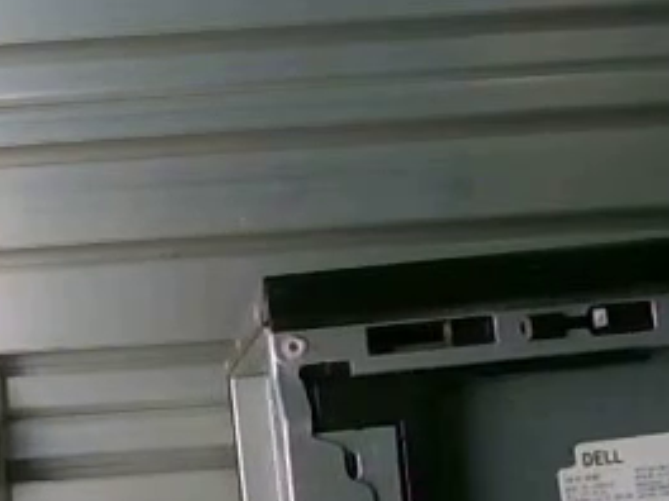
What's the depth to the point at (652, 110)? Answer in inches.
Answer: 16.2 inches
Report the depth value at the point at (112, 51). Answer in inches.
Answer: 15.2 inches
Give me the range from the camera to the point at (117, 198). Answer in inches.
Answer: 14.8 inches
Measure the point at (404, 188) to the point at (112, 51), straight line. Answer in inches.
Answer: 4.8 inches
